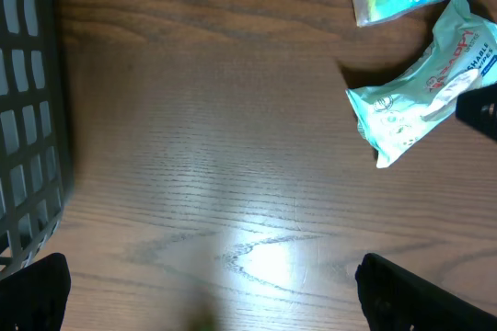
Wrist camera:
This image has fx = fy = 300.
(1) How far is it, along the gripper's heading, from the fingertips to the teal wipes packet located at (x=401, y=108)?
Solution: 14.1 centimetres.
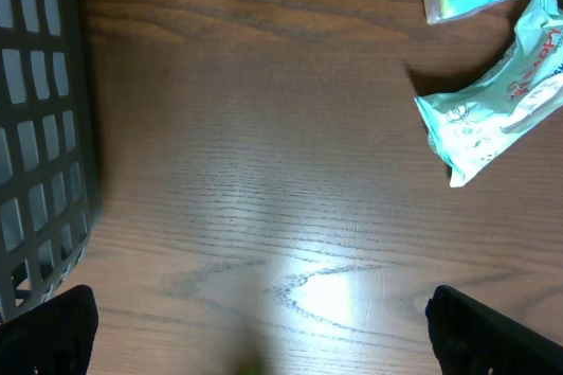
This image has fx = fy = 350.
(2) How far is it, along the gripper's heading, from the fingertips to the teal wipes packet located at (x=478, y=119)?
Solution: 14.1 centimetres.
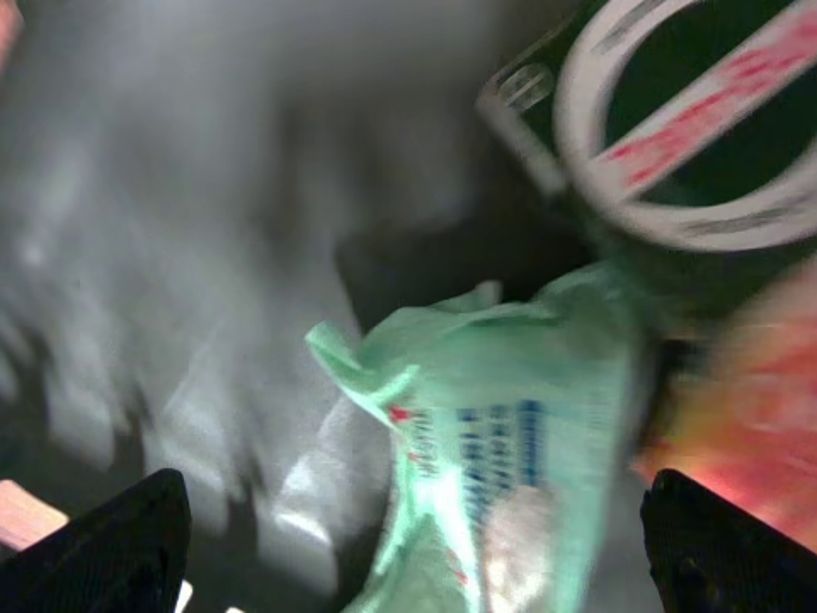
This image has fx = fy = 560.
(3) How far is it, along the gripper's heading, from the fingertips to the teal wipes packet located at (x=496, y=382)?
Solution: 2.3 centimetres.
